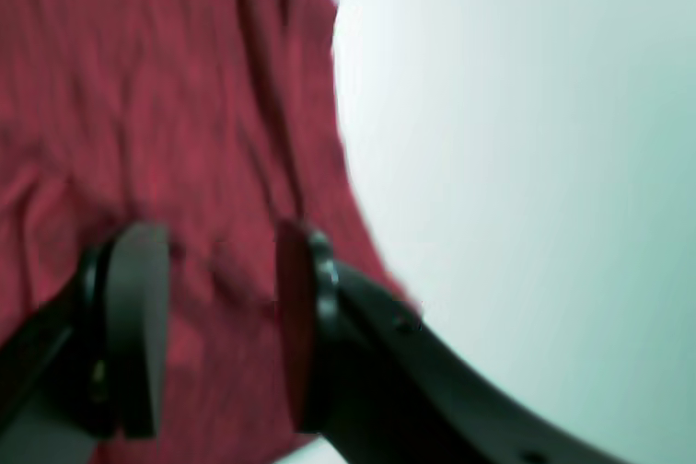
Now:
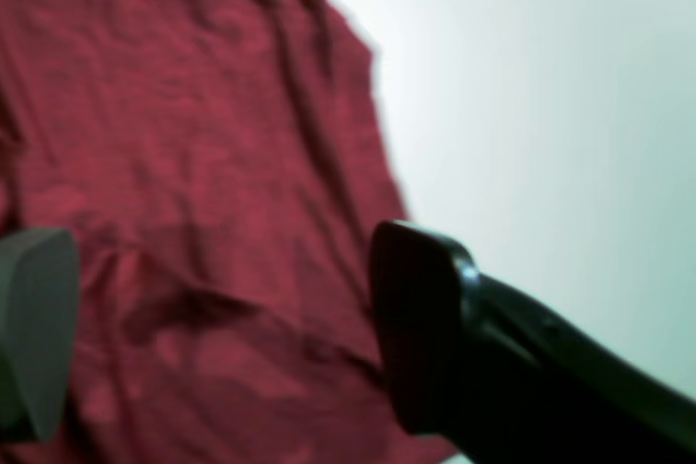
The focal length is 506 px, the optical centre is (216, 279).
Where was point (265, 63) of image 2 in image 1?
out of view
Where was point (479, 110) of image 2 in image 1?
[430, 82]
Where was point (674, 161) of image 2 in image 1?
[603, 161]
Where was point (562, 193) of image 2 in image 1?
[499, 176]
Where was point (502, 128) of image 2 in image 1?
[450, 103]
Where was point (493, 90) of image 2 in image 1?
[447, 65]
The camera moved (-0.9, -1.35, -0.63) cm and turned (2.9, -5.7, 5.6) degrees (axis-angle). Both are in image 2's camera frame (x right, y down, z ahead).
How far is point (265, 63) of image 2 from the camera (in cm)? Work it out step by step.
In image 1: out of view, so can't triangulate
Depth by eye ≈ 22.6 cm
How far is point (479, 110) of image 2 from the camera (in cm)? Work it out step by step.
In image 1: (430, 82)
Lens distortion: small
Without the rotation = (430, 82) rotated by (-2.9, 5.7, -5.6) degrees = (467, 80)
Disparity in y = 80 - 110 = -30 px
Pixels from centre = 80 - 279 = -199 px
Depth = (focal length × move down - pixels from centre × move ahead) / disparity = (506 × (-1.35) - (-199) × (-0.63)) / (-30) = (-683.1 - 125.37) / (-30) = -808.47 / (-30) = 26.9 cm
